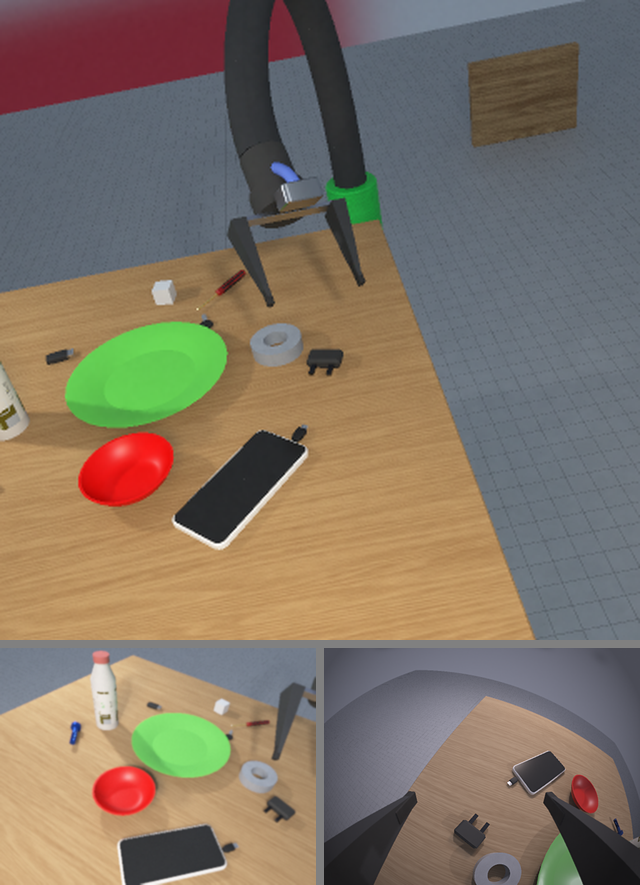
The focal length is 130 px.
Question: Measure the plate at (558, 873) to the bowl at (584, 794), straight line. (Unit: centimetres) Leave out the unit.
Answer: 20.6

Question: Given pixel (506, 730) and the phone at (538, 771), return the one farther from the camera.
Answer: pixel (506, 730)

Question: Range to the plate at (558, 873)? (Unit: centimetres) Leave out the unit.
Answer: 14.2

Question: The plug at (471, 832) from the phone at (538, 771), distance? (Unit: centimetres) Leave out the unit.
Answer: 18.9

Question: Camera distance of the bowl at (584, 794)? (Unit: centimetres) Leave out the unit.
Answer: 25.6

Question: Is the plug at (471, 832) less than 30 centimeters away from where the picture was taken? True or false?
Answer: true

Question: Range to pixel (565, 758)? (Unit: centimetres) Leave out the unit.
Answer: 33.0

Question: From this vantage point, how far off is pixel (571, 761)? (Unit: centimetres) Leave out the unit.
Answer: 32.8

